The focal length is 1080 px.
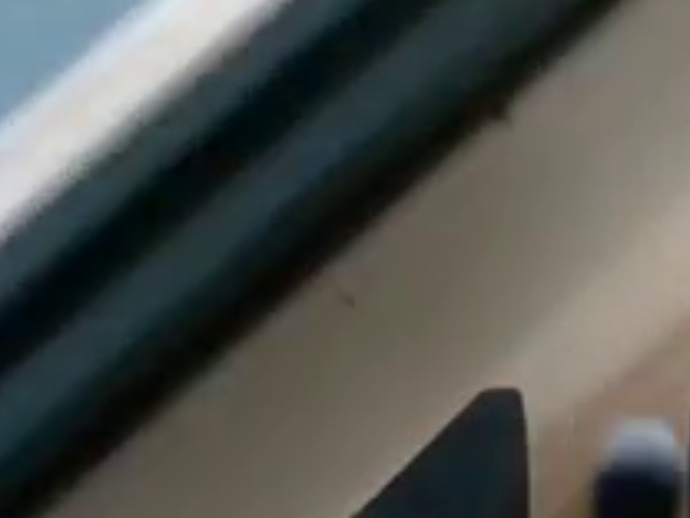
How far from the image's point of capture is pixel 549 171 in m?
0.128

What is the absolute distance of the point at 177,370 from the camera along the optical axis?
5.28 inches

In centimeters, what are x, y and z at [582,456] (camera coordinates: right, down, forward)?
(2.7, 2.2, 12.0)

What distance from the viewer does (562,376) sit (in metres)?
0.122

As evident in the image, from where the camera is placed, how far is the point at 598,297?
0.123 m

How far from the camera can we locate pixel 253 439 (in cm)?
13.0

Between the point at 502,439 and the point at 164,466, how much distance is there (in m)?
0.053

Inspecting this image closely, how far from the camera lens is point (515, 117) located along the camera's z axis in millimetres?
131

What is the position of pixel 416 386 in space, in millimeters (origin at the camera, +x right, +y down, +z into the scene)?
(9, 15, 127)

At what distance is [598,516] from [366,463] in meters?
0.027

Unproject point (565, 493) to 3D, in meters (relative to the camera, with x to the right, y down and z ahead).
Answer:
(0.025, 0.026, 0.119)

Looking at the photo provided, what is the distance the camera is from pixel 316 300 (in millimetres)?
132

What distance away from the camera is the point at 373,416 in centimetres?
12.7

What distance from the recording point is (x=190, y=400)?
0.437 ft
